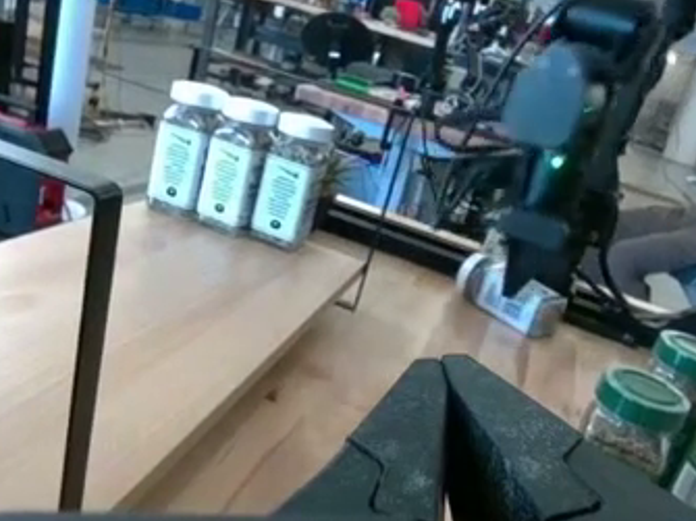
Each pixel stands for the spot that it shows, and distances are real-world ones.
**Question:** Any idea how far the spot at (377,36) is from the spot at (156,183)?
**Answer:** 315.2 centimetres

**Question:** Any idea how far the spot at (144,77) is from the spot at (57,355)?
**Answer:** 434.3 centimetres

**Question:** Any idea how far the spot at (61,275) is from the spot at (190,482)?
**Answer:** 16.3 centimetres

**Question:** Say the depth of the spot at (190,482).
**Answer:** 34.7 centimetres

**Question:** Tell me if the spot at (156,183) is beyond 100 centimetres from the camera.
**Answer:** no

**Question:** how far away is the spot at (61,275) from the camera in this shot
**Answer:** 42.4 centimetres

**Question:** Who is nearer to the camera, the spot at (57,355) or the spot at (144,77)?
**Answer:** the spot at (57,355)

**Question:** What's the camera depth reading for the spot at (377,36)?
**Answer:** 350.9 centimetres

